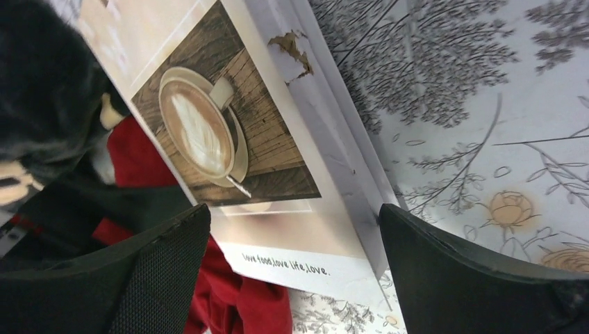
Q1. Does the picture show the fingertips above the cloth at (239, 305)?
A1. yes

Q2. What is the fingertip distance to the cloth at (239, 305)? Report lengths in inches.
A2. 5.7 inches

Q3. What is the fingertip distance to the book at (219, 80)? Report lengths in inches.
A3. 2.8 inches

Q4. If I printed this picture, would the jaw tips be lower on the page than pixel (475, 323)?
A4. no

